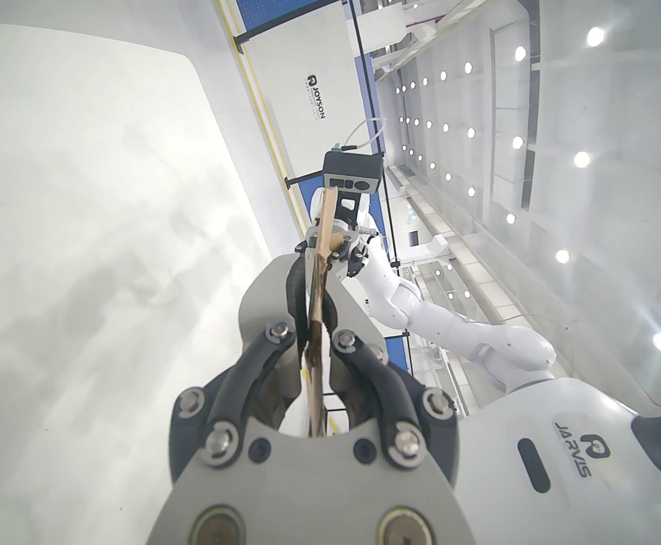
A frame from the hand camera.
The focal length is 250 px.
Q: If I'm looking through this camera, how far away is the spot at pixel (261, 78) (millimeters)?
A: 2494
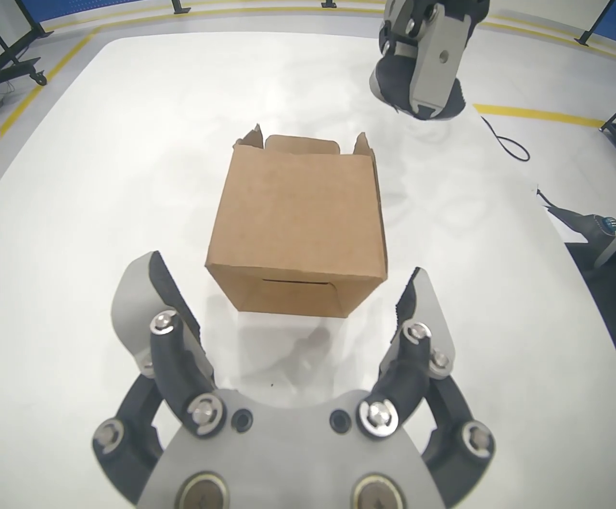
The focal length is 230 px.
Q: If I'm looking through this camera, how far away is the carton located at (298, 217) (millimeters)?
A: 99
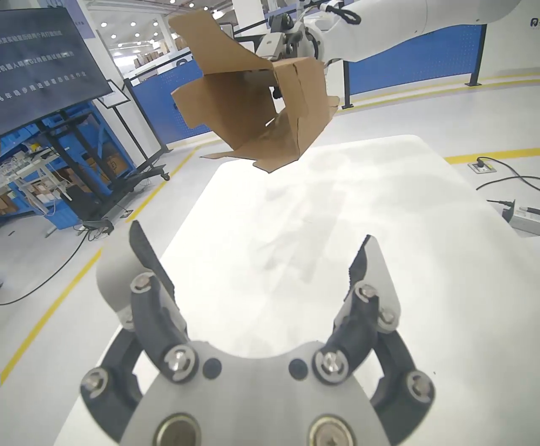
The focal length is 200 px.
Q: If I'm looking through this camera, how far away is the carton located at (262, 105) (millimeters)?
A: 258
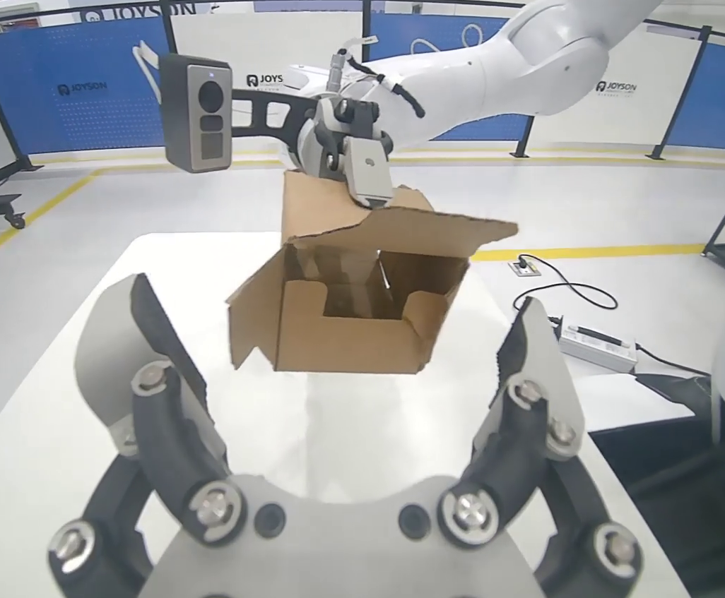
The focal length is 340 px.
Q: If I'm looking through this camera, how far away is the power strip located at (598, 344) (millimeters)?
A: 1205
